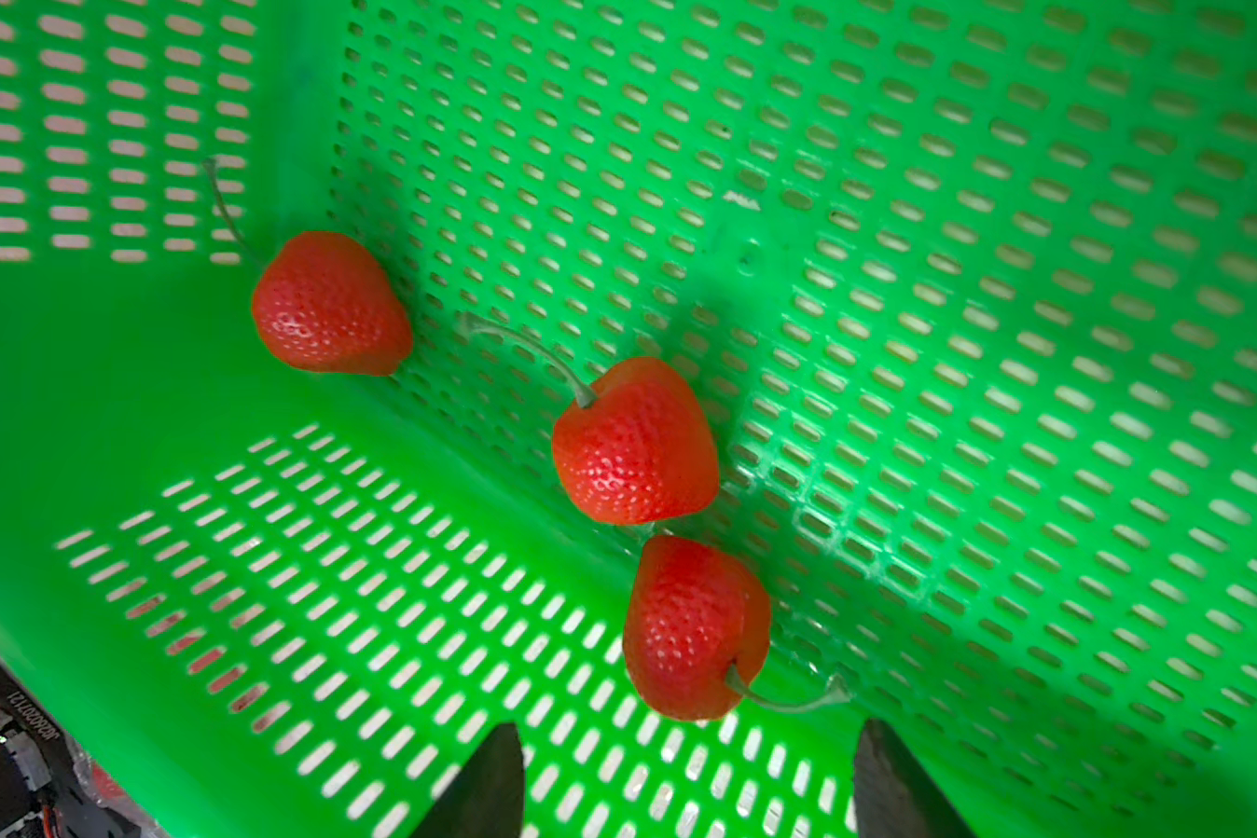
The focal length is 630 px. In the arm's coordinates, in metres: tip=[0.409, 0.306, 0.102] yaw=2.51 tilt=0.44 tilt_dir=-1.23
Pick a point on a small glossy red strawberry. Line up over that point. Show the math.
Small glossy red strawberry: at (699, 603)
Where the gripper would land: (789, 547)
Offset right in the picture ≈ -0.018 m
Offset up in the picture ≈ -0.008 m
Picture right, in the arm's axes = (cos(yaw), sin(yaw)) = (cos(2.51), sin(2.51)) = (-0.807, 0.590)
Picture up, in the arm's axes = (-sin(yaw), cos(yaw)) = (-0.590, -0.807)
Move = offset right · picture right + offset up · picture up = -0.018 · (-0.807, 0.590) + (-0.008) · (-0.590, -0.807) = (0.019, -0.004) m
Target = tip + move = (0.409, 0.306) + (0.019, -0.004) = (0.428, 0.302) m
Distance to move = √(0.019² + (-0.004)²) = 0.019 m
Already lined up (within 0.02 m)? 0.019 < 0.02, so yes
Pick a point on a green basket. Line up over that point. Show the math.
Green basket: at (1110, 312)
Where the gripper would land: (789, 547)
Offset right in the picture ≈ 0.065 m
Offset up in the picture ≈ 0.061 m
Picture right, in the arm's axes = (cos(yaw), sin(yaw)) = (cos(2.51), sin(2.51)) = (-0.807, 0.590)
Picture up, in the arm's axes = (-sin(yaw), cos(yaw)) = (-0.590, -0.807)
Move = offset right · picture right + offset up · picture up = 0.065 · (-0.807, 0.590) + 0.061 · (-0.590, -0.807) = (-0.088, -0.011) m
Target = tip + move = (0.409, 0.306) + (-0.088, -0.011) = (0.321, 0.295) m
Distance to move = √((-0.088)² + (-0.011)²) = 0.089 m
Already lined up (within 0.02 m)? 0.089 ≥ 0.02, so no
